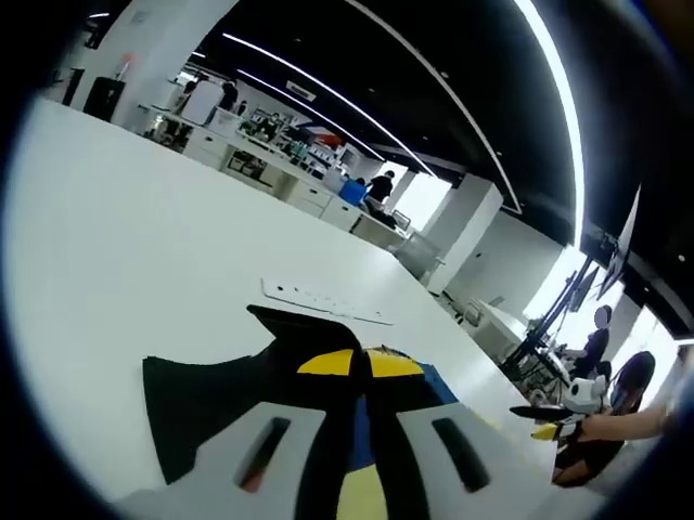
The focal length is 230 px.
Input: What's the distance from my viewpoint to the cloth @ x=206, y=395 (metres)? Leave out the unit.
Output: 0.13
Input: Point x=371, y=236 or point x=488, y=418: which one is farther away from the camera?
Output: point x=371, y=236
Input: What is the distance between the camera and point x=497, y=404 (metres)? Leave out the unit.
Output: 0.38
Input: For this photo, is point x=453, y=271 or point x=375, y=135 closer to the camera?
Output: point x=453, y=271
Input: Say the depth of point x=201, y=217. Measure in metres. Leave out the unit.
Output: 0.38
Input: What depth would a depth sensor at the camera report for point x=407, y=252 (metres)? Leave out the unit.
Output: 2.88
